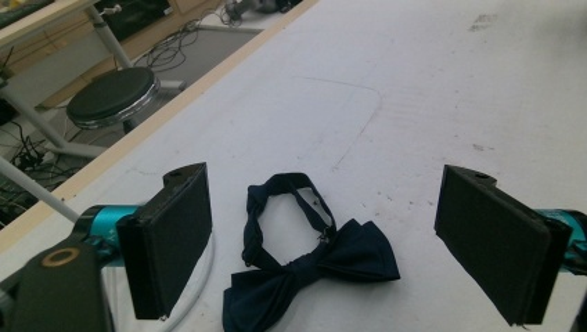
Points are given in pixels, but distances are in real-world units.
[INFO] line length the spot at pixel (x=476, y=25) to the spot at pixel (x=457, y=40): 45 mm
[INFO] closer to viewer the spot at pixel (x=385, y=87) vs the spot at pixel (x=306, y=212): the spot at pixel (x=306, y=212)
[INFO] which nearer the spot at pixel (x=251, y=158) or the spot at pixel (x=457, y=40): the spot at pixel (x=251, y=158)
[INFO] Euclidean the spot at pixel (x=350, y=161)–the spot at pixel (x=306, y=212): 68 mm
